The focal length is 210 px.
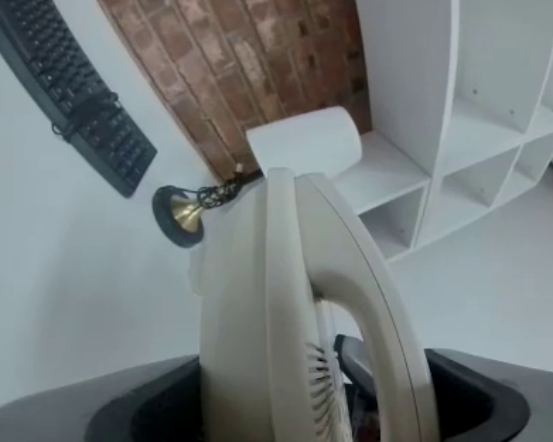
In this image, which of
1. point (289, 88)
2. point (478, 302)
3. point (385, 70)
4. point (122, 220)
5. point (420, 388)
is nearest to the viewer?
point (420, 388)

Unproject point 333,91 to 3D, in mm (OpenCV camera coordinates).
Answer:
(134, -337, 507)

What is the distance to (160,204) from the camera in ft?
1.222

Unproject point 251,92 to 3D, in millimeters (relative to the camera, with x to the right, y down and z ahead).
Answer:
(-65, -299, 479)

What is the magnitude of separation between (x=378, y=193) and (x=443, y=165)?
0.486ft

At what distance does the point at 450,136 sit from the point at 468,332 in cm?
74.4

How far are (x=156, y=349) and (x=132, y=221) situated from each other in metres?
0.189

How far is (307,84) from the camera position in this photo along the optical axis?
0.486m

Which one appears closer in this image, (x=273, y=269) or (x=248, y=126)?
(x=273, y=269)

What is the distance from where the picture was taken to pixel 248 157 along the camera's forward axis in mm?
592

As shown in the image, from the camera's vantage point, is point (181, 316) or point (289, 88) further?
point (289, 88)

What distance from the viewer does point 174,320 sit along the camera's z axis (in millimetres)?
298

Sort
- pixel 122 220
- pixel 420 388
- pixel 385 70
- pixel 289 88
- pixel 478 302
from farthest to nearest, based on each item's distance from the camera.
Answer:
pixel 478 302
pixel 289 88
pixel 385 70
pixel 122 220
pixel 420 388

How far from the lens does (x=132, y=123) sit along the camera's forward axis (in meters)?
0.345

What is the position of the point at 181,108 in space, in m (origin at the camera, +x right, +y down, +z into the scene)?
(-0.220, -0.258, 0.466)

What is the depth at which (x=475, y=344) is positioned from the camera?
1.711ft

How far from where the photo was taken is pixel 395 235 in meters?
0.590

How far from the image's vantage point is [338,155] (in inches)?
13.84

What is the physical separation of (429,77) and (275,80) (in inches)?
13.00

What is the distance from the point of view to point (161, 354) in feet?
0.793

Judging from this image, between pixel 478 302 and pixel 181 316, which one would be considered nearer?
pixel 181 316

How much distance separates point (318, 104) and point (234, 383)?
0.597 meters

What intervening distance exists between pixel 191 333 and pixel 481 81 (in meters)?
0.885
